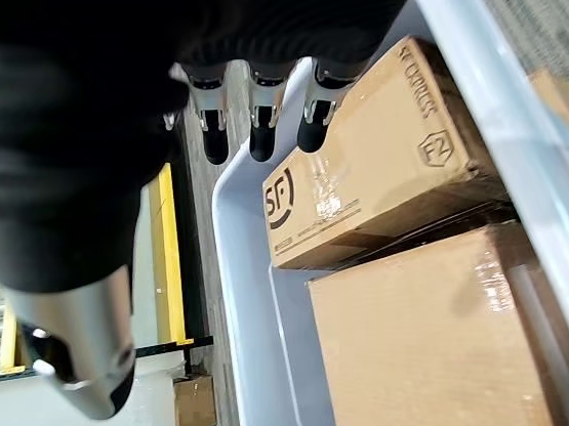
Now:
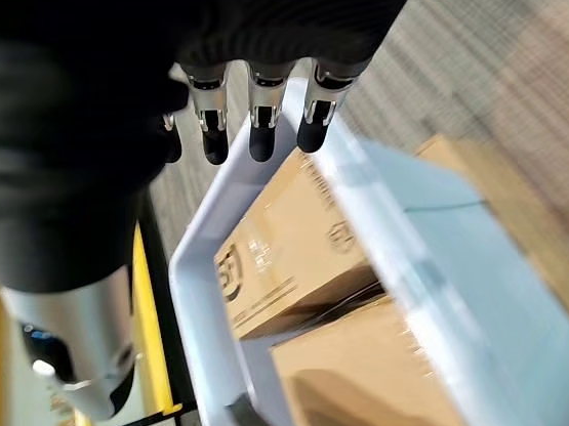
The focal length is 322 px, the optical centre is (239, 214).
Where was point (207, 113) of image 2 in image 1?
on the gripper
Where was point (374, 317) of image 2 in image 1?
[450, 250]
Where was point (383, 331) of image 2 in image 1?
[460, 264]
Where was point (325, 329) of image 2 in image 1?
[378, 263]
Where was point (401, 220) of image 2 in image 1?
[544, 110]
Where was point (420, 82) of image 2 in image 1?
[521, 17]
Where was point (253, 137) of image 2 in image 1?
on the gripper
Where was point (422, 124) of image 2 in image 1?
hidden
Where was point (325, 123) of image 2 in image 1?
on the gripper
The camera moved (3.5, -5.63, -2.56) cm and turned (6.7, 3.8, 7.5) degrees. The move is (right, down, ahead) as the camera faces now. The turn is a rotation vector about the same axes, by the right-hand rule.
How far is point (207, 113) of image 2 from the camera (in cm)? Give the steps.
Match in image 1: it moves with the camera, so can't triangulate
Estimated depth ≈ 14.6 cm
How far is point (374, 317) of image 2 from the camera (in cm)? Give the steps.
Match in image 1: (450, 250)
Lens distortion: small
Without the rotation = (450, 250) rotated by (-6.7, -3.8, -7.5) degrees = (429, 260)
Shift in y = 260 - 317 = -57 px
Pixels from centre = 260 - 214 = 46 px
Depth = (focal length · move down - pixels from centre · move ahead) / shift = (322 · (-5.63) - 46 · (-2.56)) / (-57) = (-1812.86 - (-117.76)) / (-57) = -1695.1 / (-57) = 29.7 cm
